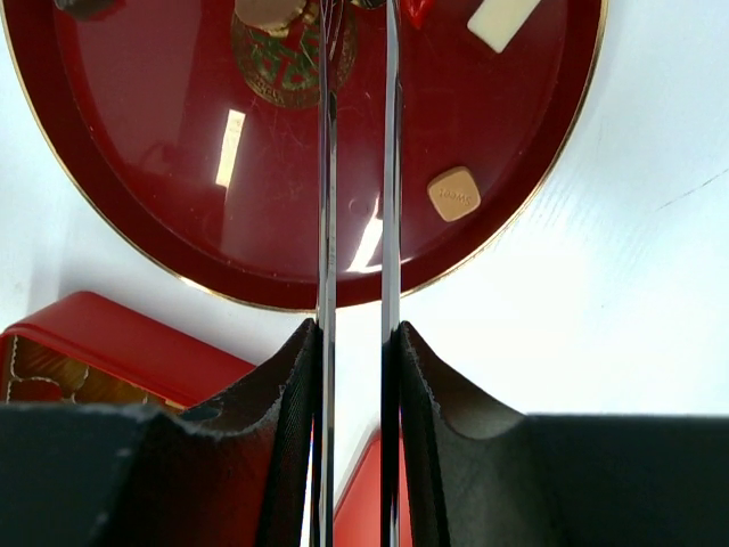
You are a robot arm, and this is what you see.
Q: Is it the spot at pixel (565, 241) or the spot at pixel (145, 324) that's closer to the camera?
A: the spot at pixel (565, 241)
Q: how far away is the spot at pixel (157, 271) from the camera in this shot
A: 11.8 inches
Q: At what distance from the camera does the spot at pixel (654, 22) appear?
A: 8.5 inches
